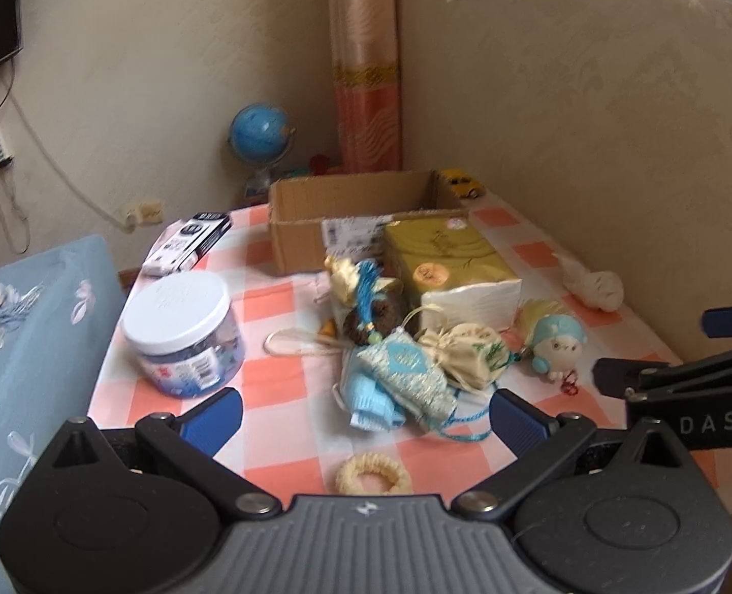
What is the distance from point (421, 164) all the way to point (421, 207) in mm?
443

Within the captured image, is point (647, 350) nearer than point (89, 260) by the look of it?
Yes

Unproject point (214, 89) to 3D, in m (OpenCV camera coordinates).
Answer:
(-0.531, -0.731, 1.111)

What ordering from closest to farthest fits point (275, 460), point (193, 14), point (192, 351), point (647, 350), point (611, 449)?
point (611, 449) < point (275, 460) < point (192, 351) < point (647, 350) < point (193, 14)

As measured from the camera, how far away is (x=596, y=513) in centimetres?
4.9

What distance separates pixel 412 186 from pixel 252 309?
0.29 m

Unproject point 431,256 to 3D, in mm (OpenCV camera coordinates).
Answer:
(59, -37, 340)

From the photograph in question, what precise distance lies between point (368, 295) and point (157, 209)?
1316 mm

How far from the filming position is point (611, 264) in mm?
394

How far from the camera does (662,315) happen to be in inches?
12.70

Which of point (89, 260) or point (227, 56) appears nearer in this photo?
point (89, 260)

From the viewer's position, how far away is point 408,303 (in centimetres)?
33.9

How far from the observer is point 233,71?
1.09 metres

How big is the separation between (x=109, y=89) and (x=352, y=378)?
1.40 metres

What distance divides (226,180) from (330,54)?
60.7 centimetres

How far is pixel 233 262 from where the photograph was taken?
1.554 ft

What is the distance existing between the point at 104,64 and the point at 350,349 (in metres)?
1.39

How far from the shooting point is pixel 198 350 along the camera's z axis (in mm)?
273

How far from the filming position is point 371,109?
922mm

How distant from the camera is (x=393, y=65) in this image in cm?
87.7

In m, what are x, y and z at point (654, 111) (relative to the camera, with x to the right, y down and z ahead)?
(0.299, -0.194, 0.273)

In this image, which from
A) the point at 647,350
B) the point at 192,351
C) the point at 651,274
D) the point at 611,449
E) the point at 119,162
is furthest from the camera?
the point at 119,162
